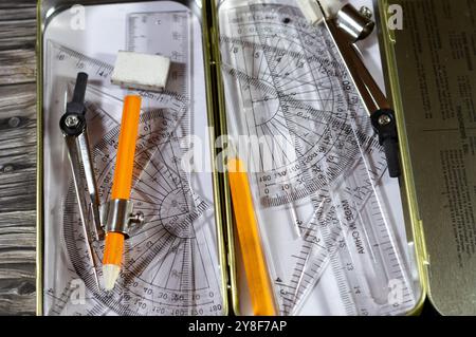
Query: From where this photo was taken, how far away is the white eraser located at (141, 71)? Give it in mm. Just the number.
Result: 476
Query: wondering how long the orange pencil located at (122, 186) is
Give it in mm. Just the number.
Result: 90
Query: Check whether the black compass grip located at (387, 138) measures more than 20 mm from side to side. True or false?
Result: false
Query: wondering how long the white eraser located at (141, 71) is
Give it in mm. Just the number.
Result: 26
Query: How wide is the orange pencil located at (122, 186) from the gripper's point of view? Give it in mm. Just the number.
Result: 8
